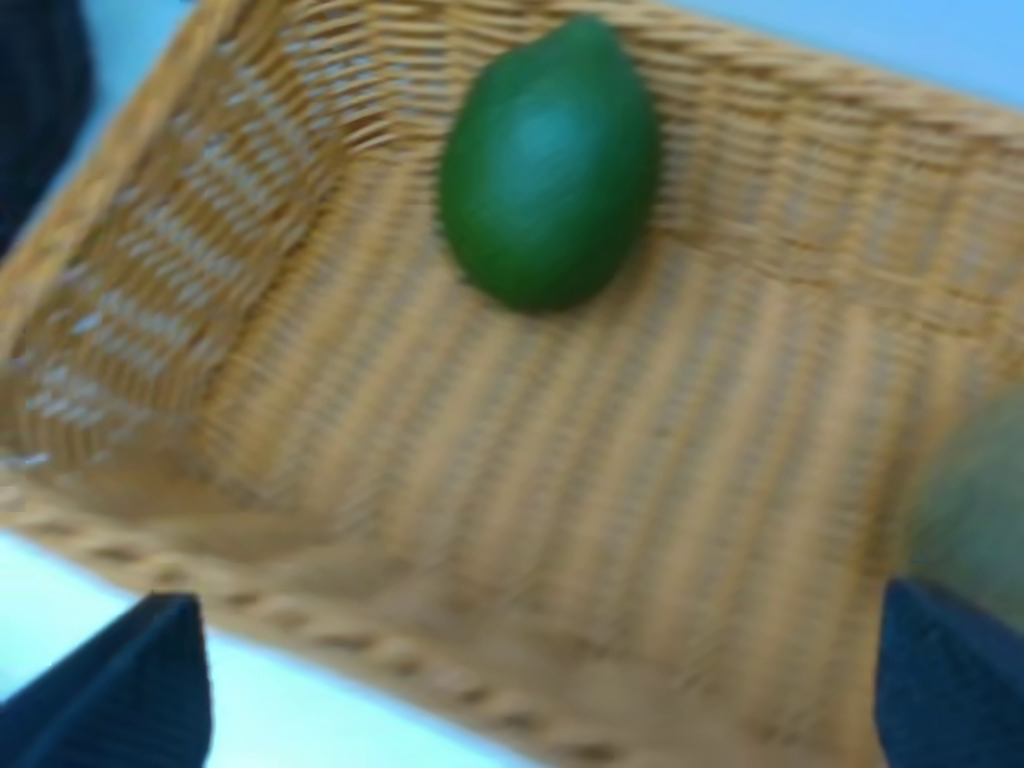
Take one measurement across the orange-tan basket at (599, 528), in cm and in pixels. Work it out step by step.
Physical size ≈ 22.7 cm
Edge pixels: (49, 213), (906, 476)
Size in the image = sqrt((906 - 49)^2 + (476 - 213)^2) = 896 px
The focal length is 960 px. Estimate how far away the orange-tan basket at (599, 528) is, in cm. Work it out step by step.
Depth = focal length * physical size / size in the image = 960 * 22.7 / 896 = 24.3 cm
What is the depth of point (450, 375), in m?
0.279
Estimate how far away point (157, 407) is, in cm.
26.6
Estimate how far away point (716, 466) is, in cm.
26.0
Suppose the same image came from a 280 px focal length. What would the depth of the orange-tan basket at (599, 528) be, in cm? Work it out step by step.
Depth = focal length * physical size / size in the image = 280 * 22.7 / 896 = 7.1 cm
